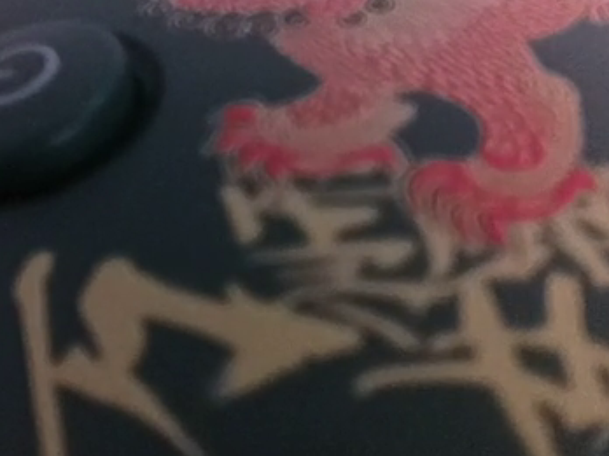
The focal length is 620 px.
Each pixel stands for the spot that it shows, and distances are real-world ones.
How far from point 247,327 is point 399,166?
0.043 feet

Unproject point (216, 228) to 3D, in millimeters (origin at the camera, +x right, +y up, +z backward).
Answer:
(-5, 0, -35)

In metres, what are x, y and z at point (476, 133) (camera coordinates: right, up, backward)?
(0.011, 0.006, -0.037)

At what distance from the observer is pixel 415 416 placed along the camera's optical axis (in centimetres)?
2.9

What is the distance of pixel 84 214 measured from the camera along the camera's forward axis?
1.39 inches

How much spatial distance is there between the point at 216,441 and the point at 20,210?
0.063 feet

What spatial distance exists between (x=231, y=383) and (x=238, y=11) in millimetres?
29

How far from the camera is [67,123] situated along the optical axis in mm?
36

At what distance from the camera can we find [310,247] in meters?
0.034

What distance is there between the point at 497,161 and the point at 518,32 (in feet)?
0.043

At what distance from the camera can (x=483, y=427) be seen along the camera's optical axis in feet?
0.092

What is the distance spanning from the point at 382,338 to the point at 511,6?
29 millimetres

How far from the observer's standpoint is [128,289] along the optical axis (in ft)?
0.107

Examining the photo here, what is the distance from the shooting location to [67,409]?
1.15 inches

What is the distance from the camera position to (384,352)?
0.030m

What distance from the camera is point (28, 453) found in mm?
28

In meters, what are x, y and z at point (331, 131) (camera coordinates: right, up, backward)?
(0.002, 0.006, -0.038)
